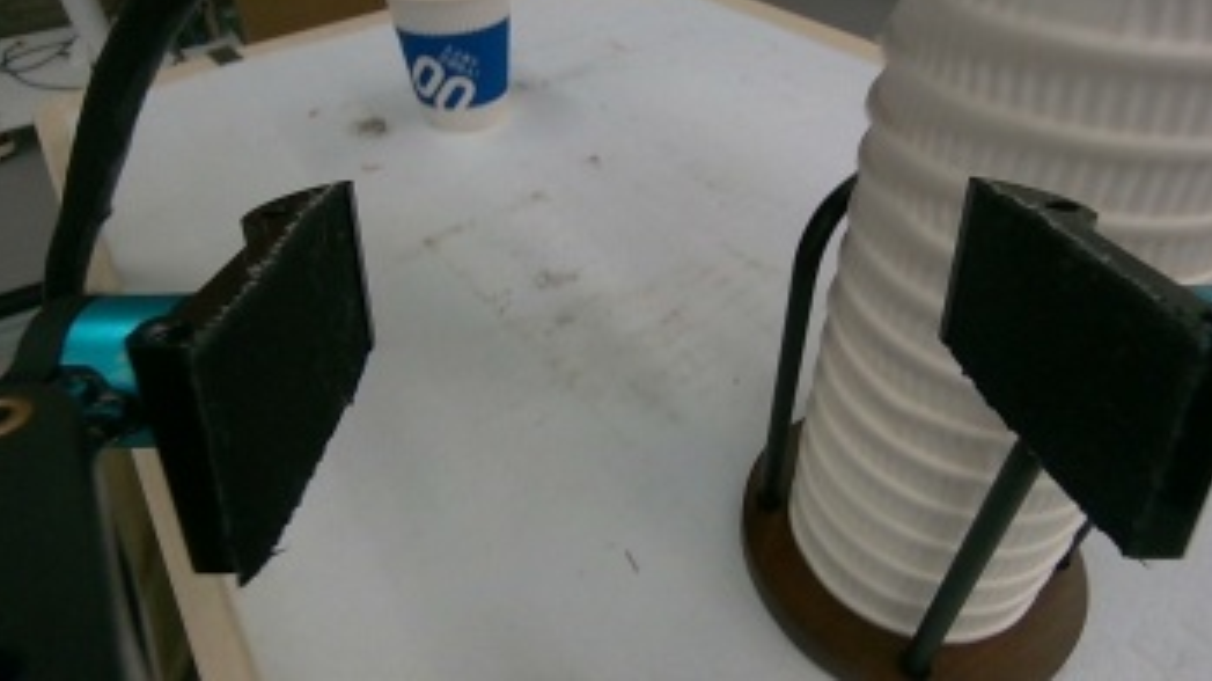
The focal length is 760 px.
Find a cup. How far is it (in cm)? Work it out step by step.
Location: (456, 50)
Endpoints: (401, 45), (508, 45)
Size in pixels = 508 - 401 = 107 px
Real size ≈ 6.6 cm
Depth = focal length * real size / size in pixels = 760 * 6.6 / 107 = 46.9 cm
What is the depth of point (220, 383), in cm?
7.0
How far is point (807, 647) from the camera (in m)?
0.225
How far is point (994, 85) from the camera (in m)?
0.129
